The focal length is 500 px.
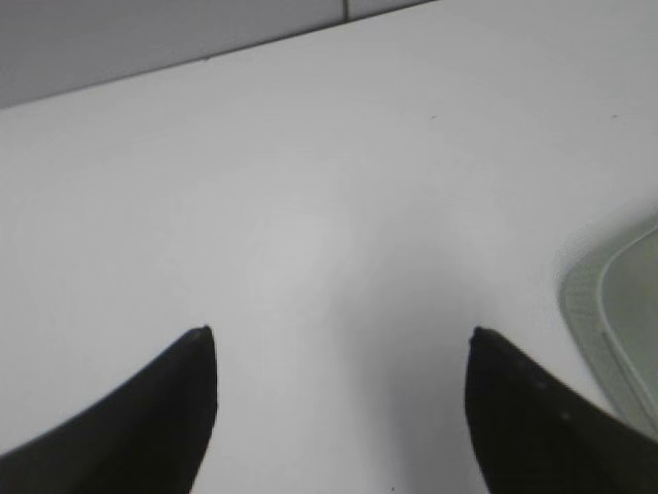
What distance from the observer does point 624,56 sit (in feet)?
1.32

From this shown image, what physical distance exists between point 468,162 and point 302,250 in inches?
5.76

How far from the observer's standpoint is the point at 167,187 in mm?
402

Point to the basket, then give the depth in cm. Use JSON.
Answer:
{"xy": [613, 329], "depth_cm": 29.3}

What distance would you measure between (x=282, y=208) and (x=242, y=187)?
3.6 centimetres

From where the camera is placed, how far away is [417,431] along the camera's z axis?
0.36 m

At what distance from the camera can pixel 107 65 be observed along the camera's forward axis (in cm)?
40.7

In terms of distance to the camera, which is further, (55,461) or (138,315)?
(138,315)

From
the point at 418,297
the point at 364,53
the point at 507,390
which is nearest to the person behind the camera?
the point at 507,390

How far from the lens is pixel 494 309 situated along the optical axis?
1.234 feet

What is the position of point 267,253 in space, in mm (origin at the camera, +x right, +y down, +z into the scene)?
(-47, 18, 390)

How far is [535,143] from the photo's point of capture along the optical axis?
0.39 metres

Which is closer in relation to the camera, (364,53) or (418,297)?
(418,297)

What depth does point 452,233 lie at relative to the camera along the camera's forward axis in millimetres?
387

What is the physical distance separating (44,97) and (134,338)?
0.705 ft

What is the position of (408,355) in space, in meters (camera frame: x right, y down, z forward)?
(0.058, 0.092, 0.372)

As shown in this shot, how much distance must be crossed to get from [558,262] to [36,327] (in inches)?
15.57

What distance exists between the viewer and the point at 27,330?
1.264ft
